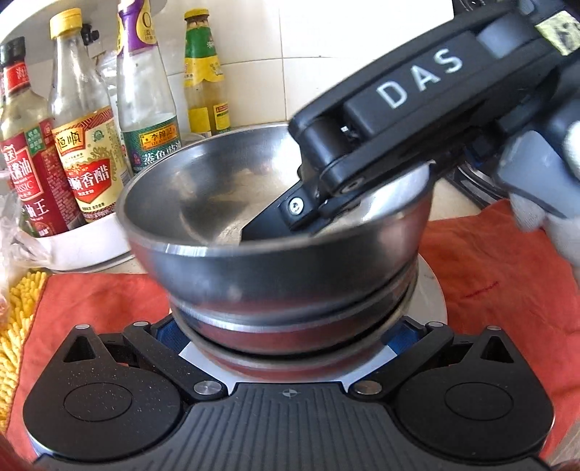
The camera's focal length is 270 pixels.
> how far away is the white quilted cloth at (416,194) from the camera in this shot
I don't see the white quilted cloth anywhere in the frame.
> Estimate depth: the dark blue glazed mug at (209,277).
I can't tell, because I don't see any dark blue glazed mug.
> Locate an orange cloth and estimate the distance from the camera (inches).
(489,290), 7.1 inches
